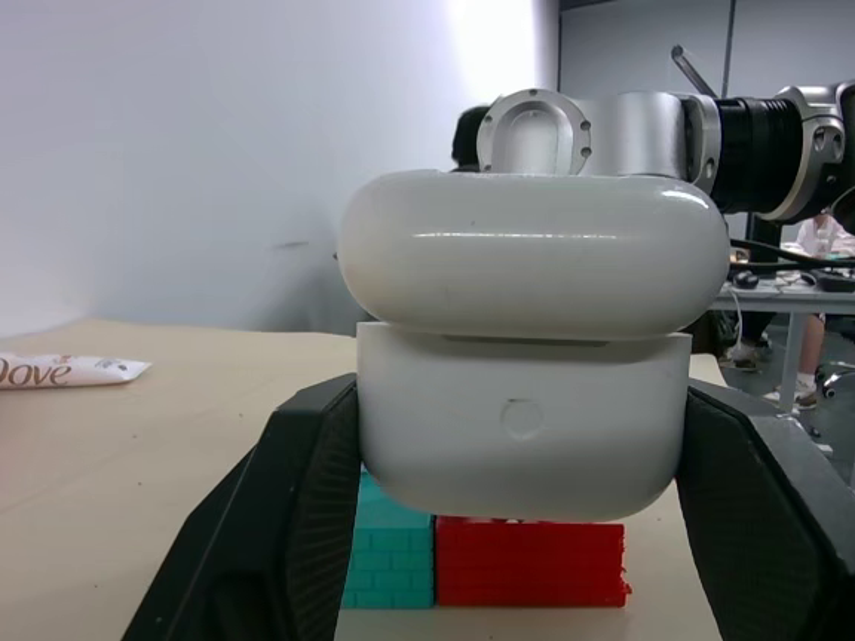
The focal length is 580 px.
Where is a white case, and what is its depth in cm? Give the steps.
Position in the image: (527, 364)
Endpoints: (359, 417), (681, 430)
Size in pixels = sqrt((681 - 359)^2 + (430 - 417)^2) = 322 px
Actual size: about 4.9 cm
Depth = focal length * actual size / size in pixels = 580 * 4.9 / 322 = 8.8 cm
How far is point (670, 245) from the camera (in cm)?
7.5
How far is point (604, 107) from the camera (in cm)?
26.2
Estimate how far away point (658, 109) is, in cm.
25.7
